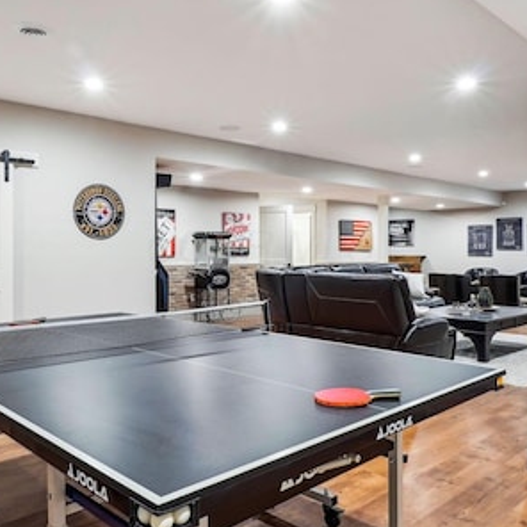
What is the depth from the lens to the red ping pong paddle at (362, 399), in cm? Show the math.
Edges: (313, 398), (400, 398)
True size parallel to the image plane ~ 23.3 cm
Size in pixels = 400 - 313 = 87 px
Focal length ~ 550 px
Distance from the camera = focal length * true size / size in pixels = 550 * 23.3 / 87 = 147.3 cm
